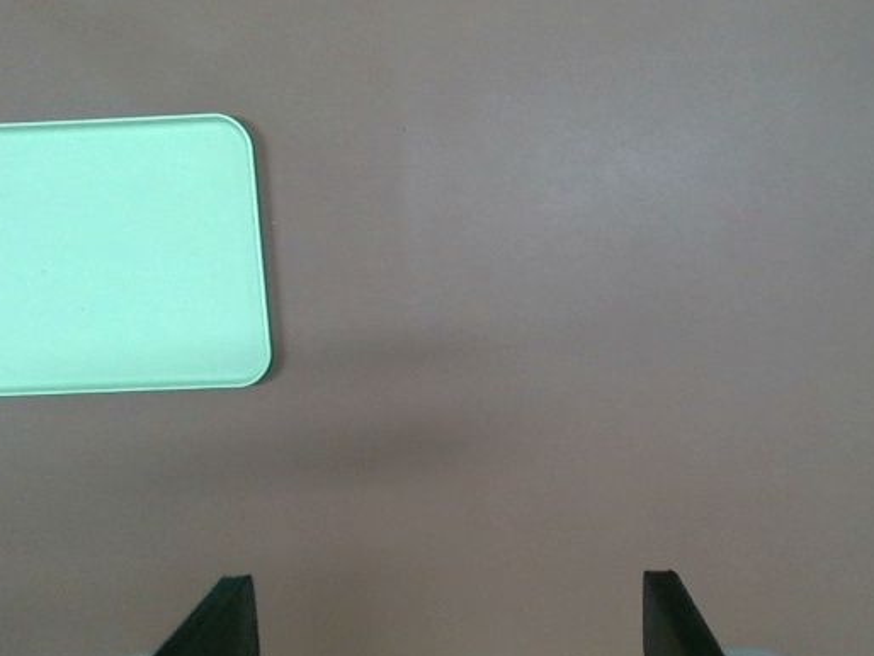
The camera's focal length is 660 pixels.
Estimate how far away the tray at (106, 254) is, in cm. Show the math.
Real size ≈ 26.6 cm
Edge pixels: (98, 121), (108, 389)
Apparent size = √((108 − 98)² + (389 − 121)²) = 268 px
Distance from the camera = focal length × real size ÷ apparent size = 660 × 26.6 ÷ 268 = 65.5 cm
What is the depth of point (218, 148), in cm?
63.2
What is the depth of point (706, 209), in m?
0.63
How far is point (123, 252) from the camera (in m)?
0.65
